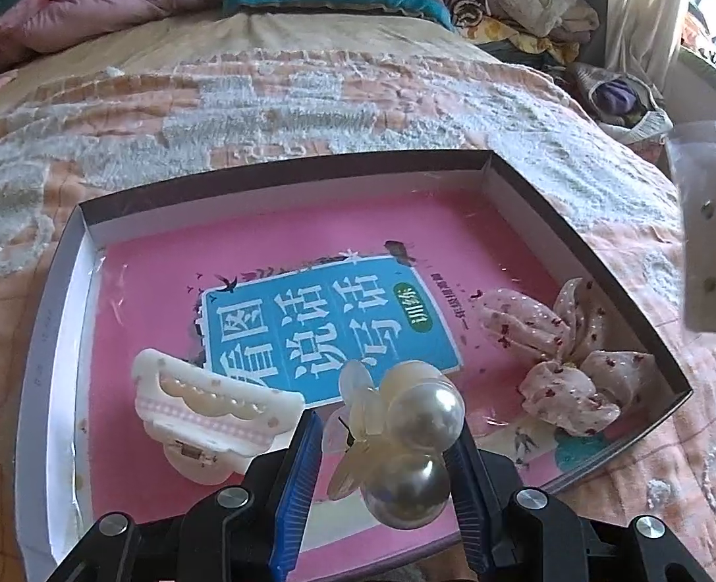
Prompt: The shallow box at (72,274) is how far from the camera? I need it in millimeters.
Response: 191 millimeters.

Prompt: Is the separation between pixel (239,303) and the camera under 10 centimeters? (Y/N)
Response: N.

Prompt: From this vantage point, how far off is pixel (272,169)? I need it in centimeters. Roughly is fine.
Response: 25 centimeters.

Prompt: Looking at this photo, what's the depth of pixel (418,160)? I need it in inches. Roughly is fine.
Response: 11 inches.

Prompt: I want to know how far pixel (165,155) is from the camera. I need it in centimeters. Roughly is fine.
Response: 31 centimeters.

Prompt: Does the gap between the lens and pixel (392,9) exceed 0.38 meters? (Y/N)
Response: Y.

